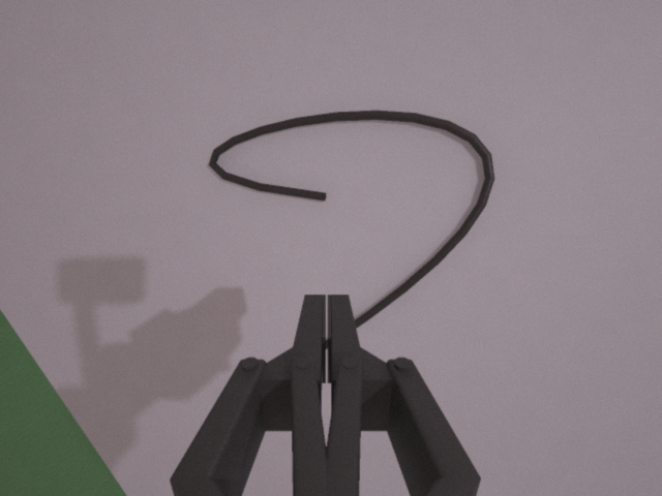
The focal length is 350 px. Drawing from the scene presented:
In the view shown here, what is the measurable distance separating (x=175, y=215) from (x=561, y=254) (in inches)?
10.68

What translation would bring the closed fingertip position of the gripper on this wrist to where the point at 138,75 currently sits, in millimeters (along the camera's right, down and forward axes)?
(-141, -155, 117)

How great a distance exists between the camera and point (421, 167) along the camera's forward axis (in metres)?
0.23

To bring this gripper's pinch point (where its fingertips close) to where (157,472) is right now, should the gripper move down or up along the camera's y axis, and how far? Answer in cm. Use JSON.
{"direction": "down", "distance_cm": 18.3}

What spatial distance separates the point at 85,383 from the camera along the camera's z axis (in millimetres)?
330

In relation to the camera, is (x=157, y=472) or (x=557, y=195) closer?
(x=557, y=195)

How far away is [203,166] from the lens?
0.26 meters

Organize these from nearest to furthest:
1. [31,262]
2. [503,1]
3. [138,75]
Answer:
[503,1]
[138,75]
[31,262]

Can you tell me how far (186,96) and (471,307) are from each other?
0.25m

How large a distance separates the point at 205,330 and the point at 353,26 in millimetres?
247

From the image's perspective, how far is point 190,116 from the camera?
25.6 cm

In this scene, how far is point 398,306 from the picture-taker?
246mm

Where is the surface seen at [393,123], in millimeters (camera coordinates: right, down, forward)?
(40, -80, 225)

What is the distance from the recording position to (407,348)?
251 millimetres

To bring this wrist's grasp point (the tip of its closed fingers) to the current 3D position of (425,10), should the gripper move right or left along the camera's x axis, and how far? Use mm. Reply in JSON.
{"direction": "right", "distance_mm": 58}

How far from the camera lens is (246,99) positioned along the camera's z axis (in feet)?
0.80

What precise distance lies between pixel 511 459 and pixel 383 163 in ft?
0.74

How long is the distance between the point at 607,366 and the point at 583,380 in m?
0.02

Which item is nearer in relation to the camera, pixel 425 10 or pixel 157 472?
pixel 425 10

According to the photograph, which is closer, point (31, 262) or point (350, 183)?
point (350, 183)

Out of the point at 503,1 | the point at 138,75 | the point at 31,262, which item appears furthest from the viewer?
the point at 31,262

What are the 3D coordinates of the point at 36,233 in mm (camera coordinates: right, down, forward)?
(-260, -13, 310)

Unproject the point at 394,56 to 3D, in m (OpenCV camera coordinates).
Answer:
(0.039, -0.119, 0.218)

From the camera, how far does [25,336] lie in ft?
1.11

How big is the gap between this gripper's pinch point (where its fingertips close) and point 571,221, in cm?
16.8

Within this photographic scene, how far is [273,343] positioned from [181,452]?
0.488ft

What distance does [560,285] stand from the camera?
0.721 feet
